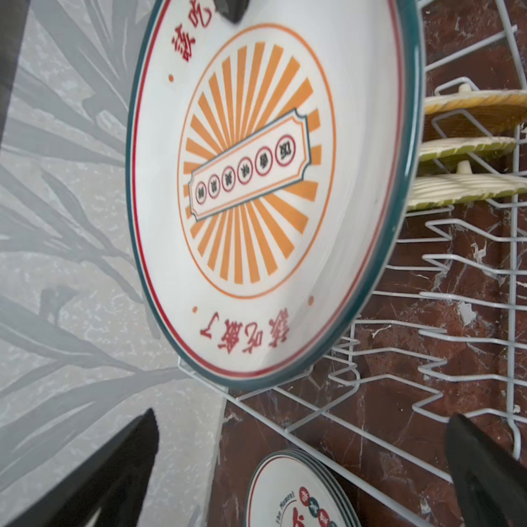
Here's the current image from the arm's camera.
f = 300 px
1. From the fingertips, how would one move along the gripper's axes to arrive at the woven plate near x=502, y=108?
[a] 122mm left, 85mm down and 137mm forward [b] 122mm left, 85mm up and 137mm forward [c] 122mm right, 85mm down and 137mm forward [d] 122mm right, 85mm up and 137mm forward
d
